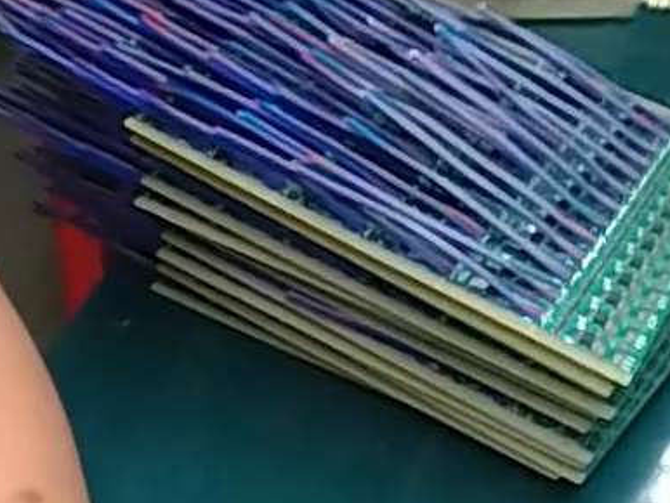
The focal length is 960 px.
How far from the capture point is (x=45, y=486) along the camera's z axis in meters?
0.266

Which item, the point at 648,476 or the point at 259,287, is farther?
the point at 259,287

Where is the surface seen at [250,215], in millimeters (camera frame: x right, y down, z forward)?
(-31, -13, 352)

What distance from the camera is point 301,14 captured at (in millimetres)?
412

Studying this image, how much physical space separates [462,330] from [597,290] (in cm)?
4.6

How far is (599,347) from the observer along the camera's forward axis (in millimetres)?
302

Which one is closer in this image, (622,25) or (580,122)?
(580,122)

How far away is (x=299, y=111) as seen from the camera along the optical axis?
0.362 metres

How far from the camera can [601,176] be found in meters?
0.382

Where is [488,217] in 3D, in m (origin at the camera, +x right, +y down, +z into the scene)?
(0.054, -0.012, 0.340)

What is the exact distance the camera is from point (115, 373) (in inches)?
16.53

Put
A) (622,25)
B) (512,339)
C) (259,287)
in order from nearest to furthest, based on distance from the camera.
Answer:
(512,339)
(259,287)
(622,25)

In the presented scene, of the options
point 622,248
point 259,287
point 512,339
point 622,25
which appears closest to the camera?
point 512,339

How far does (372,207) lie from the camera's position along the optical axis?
13.08 inches

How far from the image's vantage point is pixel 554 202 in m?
0.356

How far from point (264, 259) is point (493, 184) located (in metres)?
0.089

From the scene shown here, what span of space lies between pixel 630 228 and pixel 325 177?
0.371ft

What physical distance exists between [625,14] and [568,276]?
20.47 inches

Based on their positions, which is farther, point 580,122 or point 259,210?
point 580,122

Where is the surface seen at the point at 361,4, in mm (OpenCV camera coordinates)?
(11, -107, 423)

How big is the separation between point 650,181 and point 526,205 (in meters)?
0.063

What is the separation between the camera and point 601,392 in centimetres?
30.0

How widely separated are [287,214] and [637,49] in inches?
19.99
